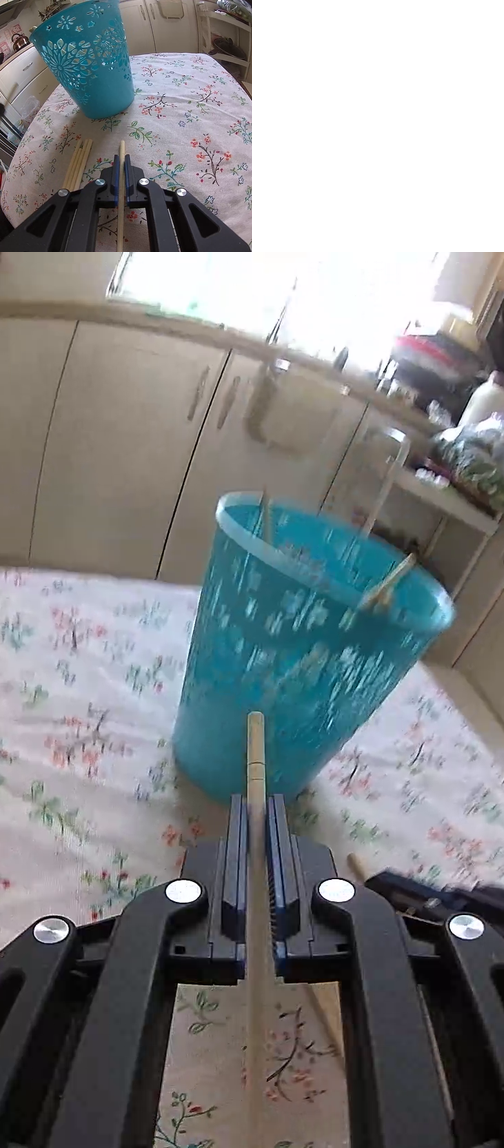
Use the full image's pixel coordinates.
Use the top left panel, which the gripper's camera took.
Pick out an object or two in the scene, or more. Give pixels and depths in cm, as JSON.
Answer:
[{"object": "floral tablecloth", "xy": [190, 120], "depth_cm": 14.1}]

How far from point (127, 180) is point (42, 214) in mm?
65

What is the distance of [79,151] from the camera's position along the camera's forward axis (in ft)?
0.487

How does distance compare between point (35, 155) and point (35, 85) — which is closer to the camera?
point (35, 155)

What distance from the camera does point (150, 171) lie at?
11.4cm

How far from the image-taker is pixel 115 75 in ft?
0.454

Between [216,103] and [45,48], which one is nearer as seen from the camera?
[45,48]

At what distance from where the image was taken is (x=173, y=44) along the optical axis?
2.419 ft

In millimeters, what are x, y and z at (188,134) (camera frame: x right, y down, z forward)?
(75, 10, 129)

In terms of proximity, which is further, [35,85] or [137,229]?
[35,85]

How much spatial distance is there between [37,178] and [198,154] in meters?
0.224

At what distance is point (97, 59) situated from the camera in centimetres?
11.1

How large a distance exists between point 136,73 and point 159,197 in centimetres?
25.0

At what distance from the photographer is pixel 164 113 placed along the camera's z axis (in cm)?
16.0

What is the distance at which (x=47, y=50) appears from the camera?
0.291 feet

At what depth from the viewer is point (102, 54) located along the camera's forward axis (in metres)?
0.110

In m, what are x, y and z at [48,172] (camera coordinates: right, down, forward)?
(-0.113, 0.068, 0.139)

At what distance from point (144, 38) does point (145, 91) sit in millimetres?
888
